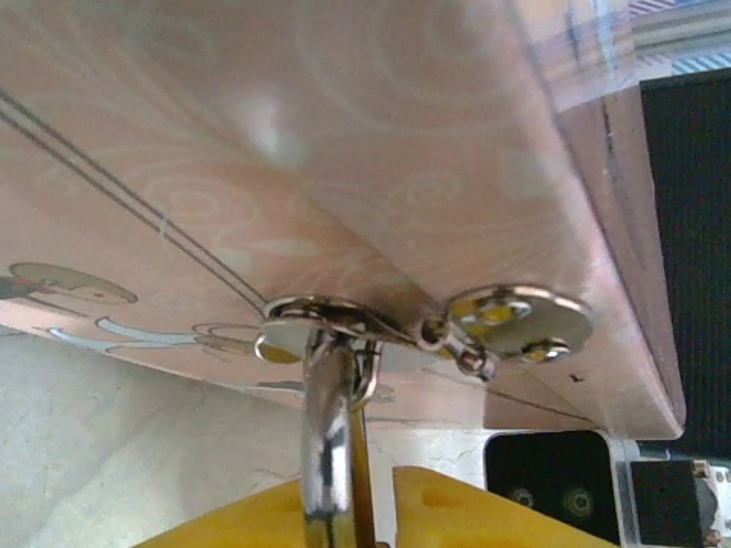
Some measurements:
Of the surface at [702, 385] and the metal hasp at pixel [337, 317], the camera is farther from the surface at [702, 385].
Compared with the surface at [358, 99], the surface at [110, 468] is farther from the lens by 3.5 inches.
Of the surface at [145, 370] and the surface at [372, 101], the one with the larger depth is the surface at [145, 370].
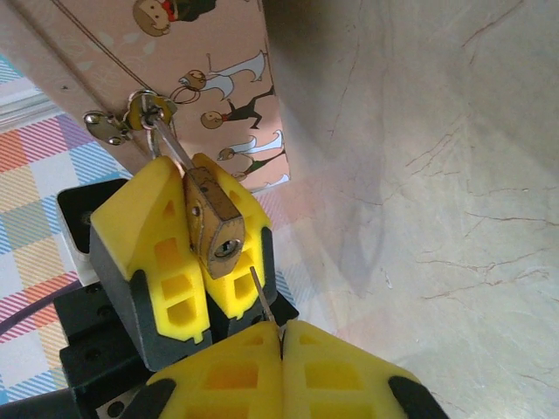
Of the small brass padlock at pixel [211, 223] and the thin grey key at pixel [264, 299], the camera is farther from the thin grey key.
Of the surface at [341, 278] and the surface at [52, 278], the one with the larger depth is the surface at [52, 278].
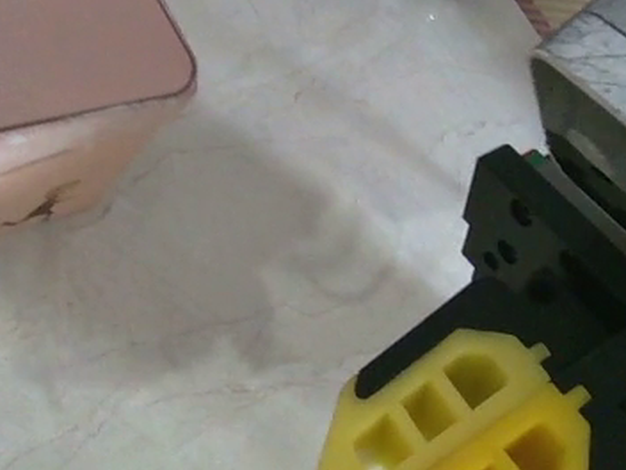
Of the surface at [401, 18] and the surface at [527, 413], the camera is farther from the surface at [401, 18].
Of the surface at [555, 41] and the surface at [360, 351], the one with the larger depth is the surface at [360, 351].
